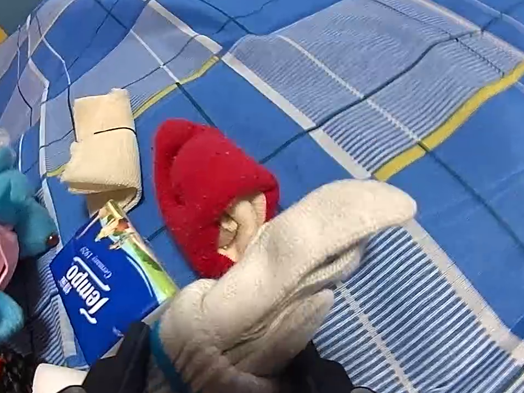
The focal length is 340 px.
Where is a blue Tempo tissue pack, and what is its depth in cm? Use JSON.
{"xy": [110, 292], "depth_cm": 14.4}
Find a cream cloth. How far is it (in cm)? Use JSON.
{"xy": [104, 149], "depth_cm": 20.1}
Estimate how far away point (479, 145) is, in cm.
12.6
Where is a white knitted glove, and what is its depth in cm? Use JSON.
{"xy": [274, 281], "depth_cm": 9.0}
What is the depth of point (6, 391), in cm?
13.5
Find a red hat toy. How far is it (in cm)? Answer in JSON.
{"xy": [208, 193], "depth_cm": 13.9}
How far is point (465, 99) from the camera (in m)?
0.138
